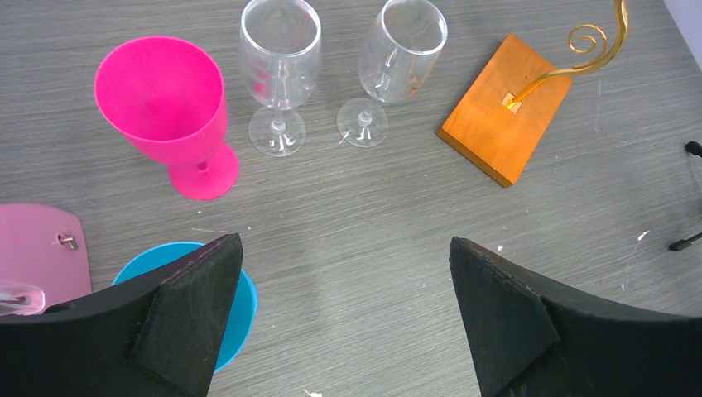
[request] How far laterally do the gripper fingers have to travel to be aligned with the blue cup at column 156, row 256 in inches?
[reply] left: 4.6
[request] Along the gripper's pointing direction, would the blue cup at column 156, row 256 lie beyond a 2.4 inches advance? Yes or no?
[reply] No
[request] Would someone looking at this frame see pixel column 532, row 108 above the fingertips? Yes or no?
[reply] Yes
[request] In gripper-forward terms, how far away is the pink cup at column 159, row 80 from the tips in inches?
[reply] 6.8
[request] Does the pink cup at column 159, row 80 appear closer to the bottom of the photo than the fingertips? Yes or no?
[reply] No
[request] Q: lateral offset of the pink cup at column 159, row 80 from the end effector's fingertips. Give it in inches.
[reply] left: 5.9
